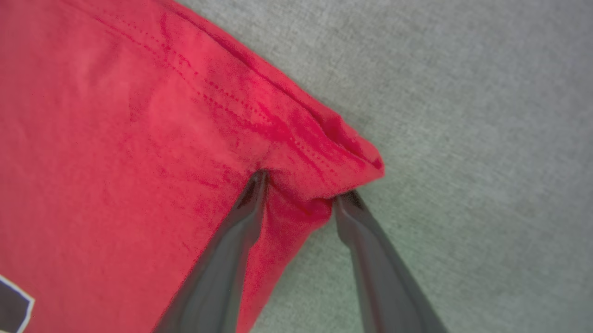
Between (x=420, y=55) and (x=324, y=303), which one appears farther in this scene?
(x=324, y=303)

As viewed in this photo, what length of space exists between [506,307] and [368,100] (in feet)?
0.396

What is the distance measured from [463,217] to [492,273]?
3.4cm

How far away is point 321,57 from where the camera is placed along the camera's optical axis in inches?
3.34

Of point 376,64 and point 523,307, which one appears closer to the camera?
point 376,64

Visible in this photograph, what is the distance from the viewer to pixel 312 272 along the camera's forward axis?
0.337 feet

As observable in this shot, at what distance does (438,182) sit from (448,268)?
0.041 meters

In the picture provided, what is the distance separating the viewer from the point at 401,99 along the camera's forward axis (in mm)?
83

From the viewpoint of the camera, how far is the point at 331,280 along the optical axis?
0.338 feet

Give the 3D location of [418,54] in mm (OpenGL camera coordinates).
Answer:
(44, 40, -80)

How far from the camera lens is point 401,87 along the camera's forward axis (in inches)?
3.23

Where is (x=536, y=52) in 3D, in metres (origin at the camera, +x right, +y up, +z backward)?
(0.095, 0.044, -0.082)

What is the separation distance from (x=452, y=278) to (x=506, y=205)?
40 mm

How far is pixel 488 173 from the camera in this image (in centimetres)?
8.9

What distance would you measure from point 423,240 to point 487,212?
0.095 feet

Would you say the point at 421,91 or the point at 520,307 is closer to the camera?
the point at 421,91

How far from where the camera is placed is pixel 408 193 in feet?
0.301

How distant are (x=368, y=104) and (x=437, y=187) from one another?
0.146 ft

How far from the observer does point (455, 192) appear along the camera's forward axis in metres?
0.091

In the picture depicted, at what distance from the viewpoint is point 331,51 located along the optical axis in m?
0.083

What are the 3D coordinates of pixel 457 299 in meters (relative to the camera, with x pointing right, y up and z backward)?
(0.076, -0.063, -0.101)
